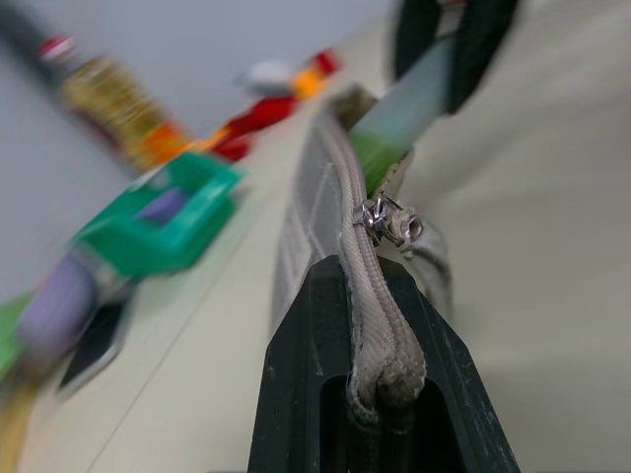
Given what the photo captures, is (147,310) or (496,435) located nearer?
(496,435)

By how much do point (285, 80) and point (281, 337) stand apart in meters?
0.561

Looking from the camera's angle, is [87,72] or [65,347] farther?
[87,72]

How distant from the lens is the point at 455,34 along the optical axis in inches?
5.88

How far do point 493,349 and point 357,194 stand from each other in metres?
0.081

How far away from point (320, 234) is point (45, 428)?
1.148 ft

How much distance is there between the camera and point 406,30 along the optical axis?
0.176 m

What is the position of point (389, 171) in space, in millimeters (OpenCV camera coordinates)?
(25, -22, 130)

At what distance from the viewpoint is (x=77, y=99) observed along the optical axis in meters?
0.546

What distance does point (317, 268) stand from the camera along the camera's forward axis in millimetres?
80

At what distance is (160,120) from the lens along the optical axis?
1.916ft

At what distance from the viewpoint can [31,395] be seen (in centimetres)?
38.9

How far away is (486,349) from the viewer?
13.4cm

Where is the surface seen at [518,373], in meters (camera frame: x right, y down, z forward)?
(0.064, 0.043, 0.122)

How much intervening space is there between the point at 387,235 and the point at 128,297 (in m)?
0.387

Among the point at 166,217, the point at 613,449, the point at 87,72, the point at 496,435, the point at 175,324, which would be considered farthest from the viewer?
the point at 87,72

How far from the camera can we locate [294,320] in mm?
69

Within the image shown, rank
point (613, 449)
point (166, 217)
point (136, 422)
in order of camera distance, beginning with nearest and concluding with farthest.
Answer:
point (613, 449) < point (136, 422) < point (166, 217)

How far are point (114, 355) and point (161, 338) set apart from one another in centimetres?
6.2

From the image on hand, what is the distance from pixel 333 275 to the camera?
0.077m

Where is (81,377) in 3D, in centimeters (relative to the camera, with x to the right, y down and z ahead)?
(-20.2, 12.0, 33.2)

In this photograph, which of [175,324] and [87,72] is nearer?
[175,324]

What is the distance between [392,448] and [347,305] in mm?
23
